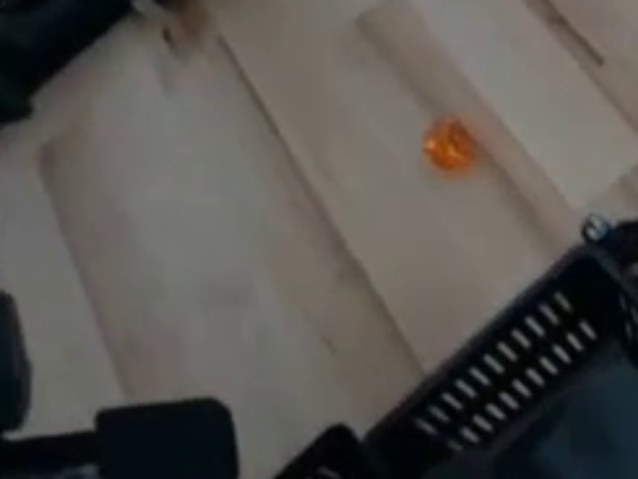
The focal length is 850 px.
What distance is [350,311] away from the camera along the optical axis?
39.7 centimetres

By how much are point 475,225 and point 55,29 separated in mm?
323

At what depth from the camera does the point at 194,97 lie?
514 millimetres

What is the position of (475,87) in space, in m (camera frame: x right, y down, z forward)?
(0.076, -0.073, 0.413)

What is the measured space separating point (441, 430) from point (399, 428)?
0.068 feet

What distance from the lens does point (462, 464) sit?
95 mm

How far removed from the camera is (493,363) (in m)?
0.304

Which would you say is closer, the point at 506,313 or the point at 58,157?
the point at 506,313

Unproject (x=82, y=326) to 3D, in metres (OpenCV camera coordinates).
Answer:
(-0.121, 0.048, 0.483)

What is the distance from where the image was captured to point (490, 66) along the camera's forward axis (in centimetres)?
41.3

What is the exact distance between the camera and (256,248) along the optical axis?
443 mm

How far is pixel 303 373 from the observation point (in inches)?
15.59

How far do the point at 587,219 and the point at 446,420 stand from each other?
0.336ft

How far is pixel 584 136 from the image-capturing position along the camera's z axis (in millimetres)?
370

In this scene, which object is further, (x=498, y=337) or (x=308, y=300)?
(x=308, y=300)

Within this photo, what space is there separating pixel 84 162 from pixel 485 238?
26.5 cm

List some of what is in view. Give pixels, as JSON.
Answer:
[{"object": "black mesh basket", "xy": [451, 394]}]

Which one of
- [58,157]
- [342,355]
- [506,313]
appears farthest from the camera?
[58,157]
